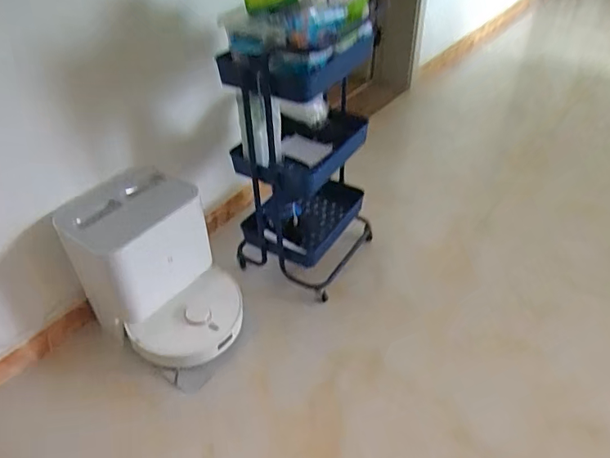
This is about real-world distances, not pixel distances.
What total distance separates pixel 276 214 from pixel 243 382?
1.814 ft

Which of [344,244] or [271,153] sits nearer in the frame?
[271,153]

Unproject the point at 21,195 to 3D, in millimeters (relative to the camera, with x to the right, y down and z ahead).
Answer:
(-812, -97, 1412)

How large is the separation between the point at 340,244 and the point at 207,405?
0.631 meters

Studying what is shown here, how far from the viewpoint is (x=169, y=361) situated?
4.483 feet

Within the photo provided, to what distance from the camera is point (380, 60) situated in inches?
107.76

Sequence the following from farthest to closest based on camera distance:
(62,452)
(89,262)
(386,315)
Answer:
(386,315) > (89,262) > (62,452)

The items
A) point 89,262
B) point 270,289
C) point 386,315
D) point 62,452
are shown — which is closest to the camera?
point 62,452

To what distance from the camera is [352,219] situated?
5.421 ft

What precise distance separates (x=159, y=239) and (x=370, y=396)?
0.737 metres

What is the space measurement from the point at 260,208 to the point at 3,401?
0.913 meters

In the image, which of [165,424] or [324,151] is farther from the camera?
[324,151]

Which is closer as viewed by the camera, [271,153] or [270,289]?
[271,153]

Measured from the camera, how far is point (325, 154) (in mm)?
1429

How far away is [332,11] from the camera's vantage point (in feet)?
3.419

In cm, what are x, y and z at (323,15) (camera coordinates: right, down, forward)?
(3.8, -44.6, 103.0)

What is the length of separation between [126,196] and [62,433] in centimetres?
64.4

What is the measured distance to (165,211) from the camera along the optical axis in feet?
4.256

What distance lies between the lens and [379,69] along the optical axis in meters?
2.679

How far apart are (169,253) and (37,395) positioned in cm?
51.7

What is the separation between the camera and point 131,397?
135.9 cm

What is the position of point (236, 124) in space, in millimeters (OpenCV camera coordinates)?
(-185, -283, 1337)

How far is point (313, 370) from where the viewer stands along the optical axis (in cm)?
143.4
